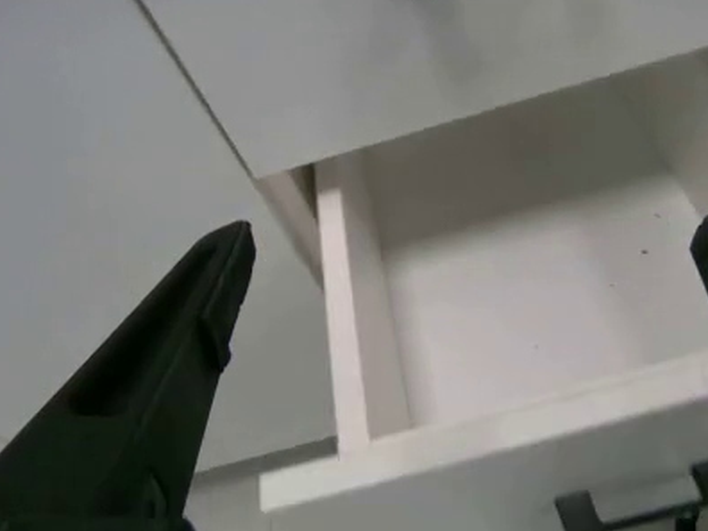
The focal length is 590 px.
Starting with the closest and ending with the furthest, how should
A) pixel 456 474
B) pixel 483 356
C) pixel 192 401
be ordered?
pixel 192 401 → pixel 456 474 → pixel 483 356

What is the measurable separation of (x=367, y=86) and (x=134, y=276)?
0.243 meters

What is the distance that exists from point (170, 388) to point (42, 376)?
55.6cm

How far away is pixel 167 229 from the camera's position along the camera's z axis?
17.96 inches

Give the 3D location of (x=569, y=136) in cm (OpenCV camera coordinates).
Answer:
(22.5, -13.4, 58.8)

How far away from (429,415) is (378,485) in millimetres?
199

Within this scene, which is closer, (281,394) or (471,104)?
(471,104)

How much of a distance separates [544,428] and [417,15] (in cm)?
24.5

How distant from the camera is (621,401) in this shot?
0.241 m

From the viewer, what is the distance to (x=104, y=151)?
1.316 ft

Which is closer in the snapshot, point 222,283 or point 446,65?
point 222,283

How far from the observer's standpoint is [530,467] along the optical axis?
0.889 ft

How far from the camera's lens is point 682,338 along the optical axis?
42.3 centimetres

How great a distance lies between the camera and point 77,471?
2.90 inches

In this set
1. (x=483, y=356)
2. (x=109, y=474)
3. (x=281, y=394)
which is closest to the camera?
(x=109, y=474)

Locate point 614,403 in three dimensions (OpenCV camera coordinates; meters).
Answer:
(0.114, 0.060, 0.242)

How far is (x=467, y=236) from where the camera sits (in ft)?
1.824

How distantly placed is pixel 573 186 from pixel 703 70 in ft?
0.544

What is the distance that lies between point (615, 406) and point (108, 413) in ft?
0.716

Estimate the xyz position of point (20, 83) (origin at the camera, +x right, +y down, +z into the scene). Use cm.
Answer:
(-18.6, -10.3, 36.3)

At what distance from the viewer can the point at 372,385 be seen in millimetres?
364

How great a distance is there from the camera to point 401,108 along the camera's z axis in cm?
39.1
